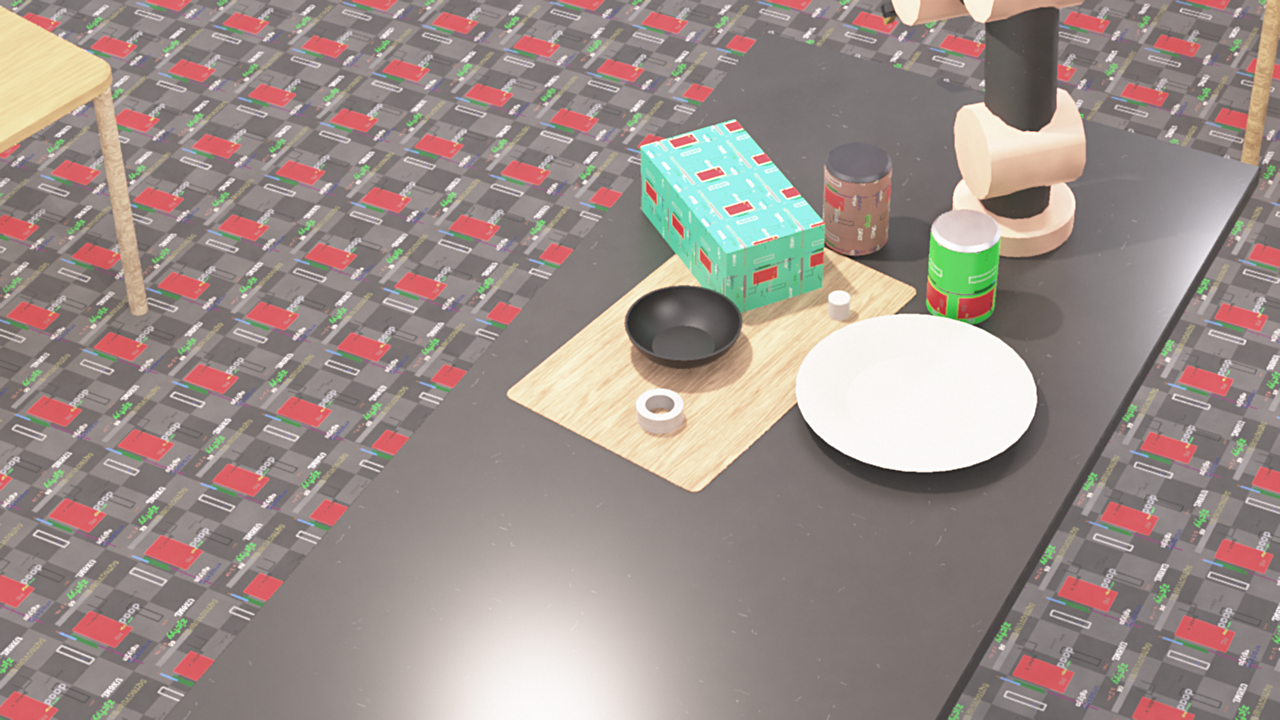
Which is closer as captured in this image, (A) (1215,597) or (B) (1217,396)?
(A) (1215,597)

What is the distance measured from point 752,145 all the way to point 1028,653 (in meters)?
1.03

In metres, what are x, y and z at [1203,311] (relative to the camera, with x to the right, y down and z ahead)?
(0.894, -0.077, 4.285)

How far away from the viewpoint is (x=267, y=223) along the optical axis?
449.6cm

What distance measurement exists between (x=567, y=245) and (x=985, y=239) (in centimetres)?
163.8

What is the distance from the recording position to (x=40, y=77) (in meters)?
4.02

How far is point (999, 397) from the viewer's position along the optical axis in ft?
9.29

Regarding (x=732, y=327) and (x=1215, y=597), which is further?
(x=1215, y=597)

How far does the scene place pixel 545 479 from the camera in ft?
9.06

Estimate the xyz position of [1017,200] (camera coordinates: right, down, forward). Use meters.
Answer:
(0.421, -0.178, 3.008)

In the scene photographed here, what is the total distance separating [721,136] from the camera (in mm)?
3056

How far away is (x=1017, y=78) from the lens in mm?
2921

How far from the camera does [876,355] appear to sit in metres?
2.89

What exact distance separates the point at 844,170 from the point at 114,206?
159.2 centimetres

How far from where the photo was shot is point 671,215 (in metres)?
3.02

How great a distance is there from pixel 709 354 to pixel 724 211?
0.614ft

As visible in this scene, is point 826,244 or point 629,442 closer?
point 629,442
